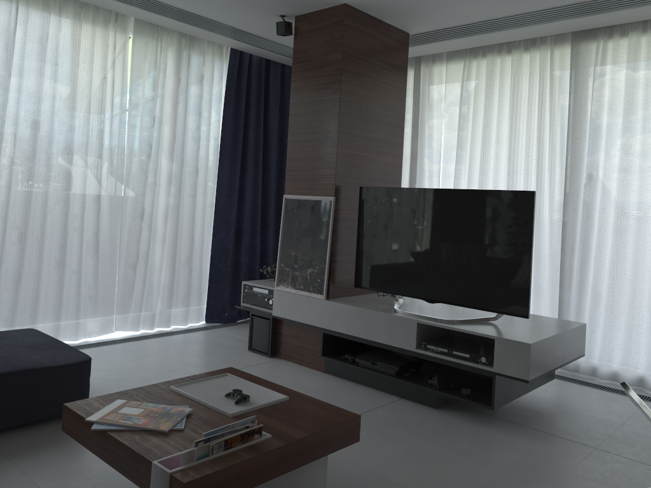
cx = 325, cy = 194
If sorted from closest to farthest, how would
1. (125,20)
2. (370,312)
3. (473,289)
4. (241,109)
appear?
(473,289) → (370,312) → (125,20) → (241,109)

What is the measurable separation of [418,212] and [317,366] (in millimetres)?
1292

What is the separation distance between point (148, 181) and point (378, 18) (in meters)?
2.29

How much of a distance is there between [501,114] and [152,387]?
11.6 ft

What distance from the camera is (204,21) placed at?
4.47 metres

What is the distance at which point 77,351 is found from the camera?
3.00m

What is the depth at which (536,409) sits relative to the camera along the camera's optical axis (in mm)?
3353

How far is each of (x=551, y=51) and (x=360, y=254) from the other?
2.22m

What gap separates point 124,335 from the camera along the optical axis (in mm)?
4555

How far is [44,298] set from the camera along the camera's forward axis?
4.11m

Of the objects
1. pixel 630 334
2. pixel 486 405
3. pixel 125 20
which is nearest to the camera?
pixel 486 405

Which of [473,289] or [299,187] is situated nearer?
[473,289]

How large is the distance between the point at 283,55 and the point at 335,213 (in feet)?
6.97

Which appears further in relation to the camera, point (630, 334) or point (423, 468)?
point (630, 334)

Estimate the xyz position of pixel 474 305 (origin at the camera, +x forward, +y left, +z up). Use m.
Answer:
(3.29, -0.87, -0.65)

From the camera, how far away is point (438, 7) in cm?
387

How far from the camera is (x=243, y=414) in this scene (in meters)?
2.11

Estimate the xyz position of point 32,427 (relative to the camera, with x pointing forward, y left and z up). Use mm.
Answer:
(2697, 1406, -1122)

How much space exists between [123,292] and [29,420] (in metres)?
1.92

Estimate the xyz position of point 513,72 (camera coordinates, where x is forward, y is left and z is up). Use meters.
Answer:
(4.59, -1.53, 1.00)

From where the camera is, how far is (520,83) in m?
4.59

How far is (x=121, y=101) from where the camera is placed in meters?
4.46

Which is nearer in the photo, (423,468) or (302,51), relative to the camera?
(423,468)
